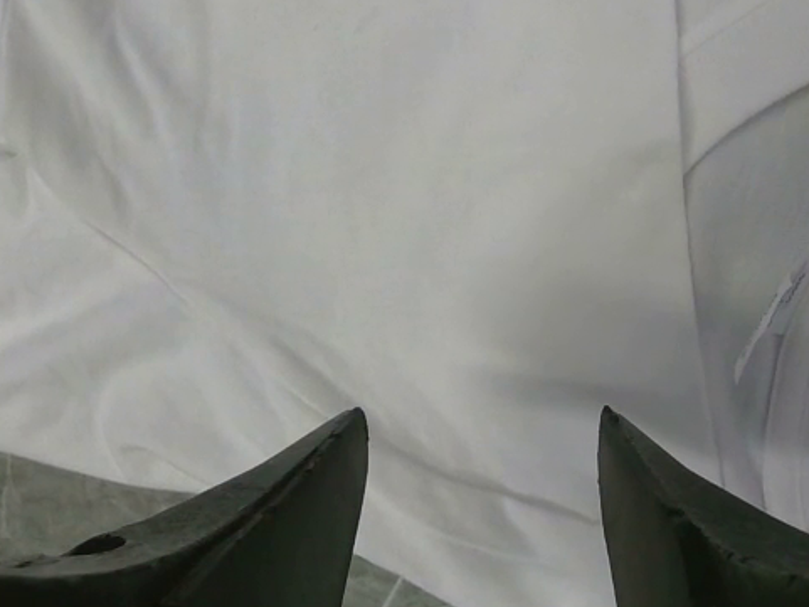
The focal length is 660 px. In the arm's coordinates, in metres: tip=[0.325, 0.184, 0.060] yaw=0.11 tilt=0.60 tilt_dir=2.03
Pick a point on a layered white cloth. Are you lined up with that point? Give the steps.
Layered white cloth: pixel (480, 197)
Going straight down, the gripper lands at: (525, 360)
Gap right in the image ≈ -0.012 m
Gap up in the image ≈ 0.047 m
Image right, in the arm's axes = (cos(yaw), sin(yaw)) = (cos(0.11), sin(0.11)) = (0.994, 0.110)
Image up, in the arm's axes = (-sin(yaw), cos(yaw)) = (-0.110, 0.994)
Move = gap right · image right + gap up · image up = -0.012 · (0.994, 0.110) + 0.047 · (-0.110, 0.994) = (-0.017, 0.045) m
Goal = tip + move = (0.325, 0.184) + (-0.017, 0.045) = (0.308, 0.229) m
Distance to move = √((-0.017)² + 0.045²) = 0.048 m
Lined up (within 0.02 m)? 0.048 ≥ 0.02, so no
